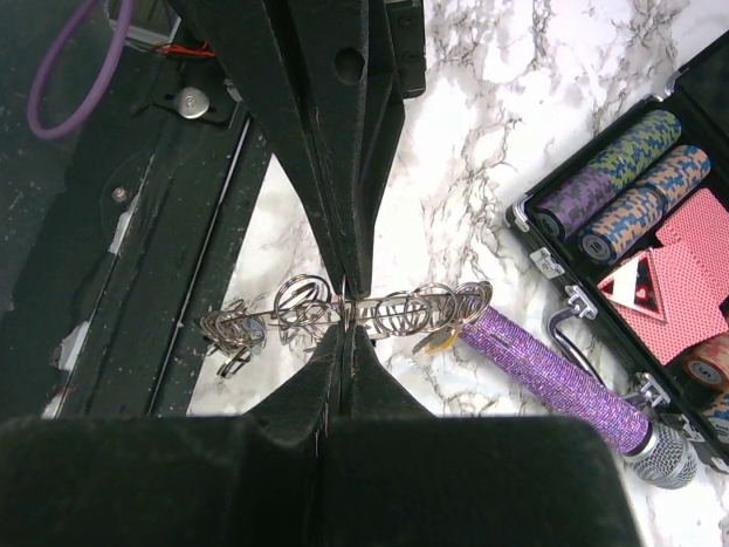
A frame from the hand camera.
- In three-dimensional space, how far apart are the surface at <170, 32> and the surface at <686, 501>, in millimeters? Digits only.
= 631
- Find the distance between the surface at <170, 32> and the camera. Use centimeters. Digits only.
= 41.9
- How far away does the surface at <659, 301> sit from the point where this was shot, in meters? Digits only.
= 0.407
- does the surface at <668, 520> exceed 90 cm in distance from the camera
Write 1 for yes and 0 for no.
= 0
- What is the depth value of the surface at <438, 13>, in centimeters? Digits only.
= 47.0
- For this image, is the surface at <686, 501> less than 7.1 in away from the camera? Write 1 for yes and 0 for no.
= 0
